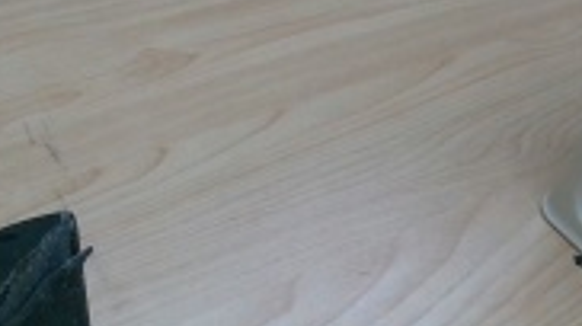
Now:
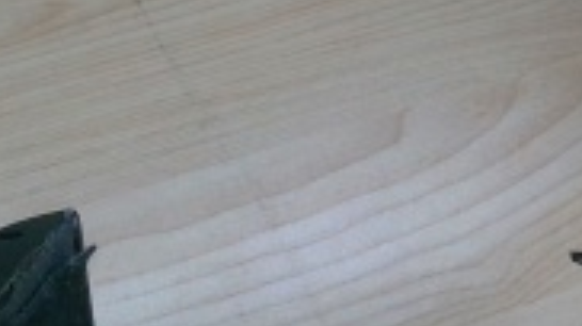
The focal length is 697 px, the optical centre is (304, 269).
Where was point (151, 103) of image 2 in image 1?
hidden
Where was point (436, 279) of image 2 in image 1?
out of view
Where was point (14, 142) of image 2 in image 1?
out of view
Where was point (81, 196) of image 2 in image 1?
out of view
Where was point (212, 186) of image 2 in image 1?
out of view
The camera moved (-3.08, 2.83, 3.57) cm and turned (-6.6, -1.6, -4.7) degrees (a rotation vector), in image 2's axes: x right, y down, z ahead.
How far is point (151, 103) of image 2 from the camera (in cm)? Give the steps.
Same point in image 1: hidden, so can't triangulate
Depth ≈ 24.4 cm
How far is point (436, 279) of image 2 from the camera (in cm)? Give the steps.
Same point in image 1: out of view, so can't triangulate
Depth ≈ 21.9 cm
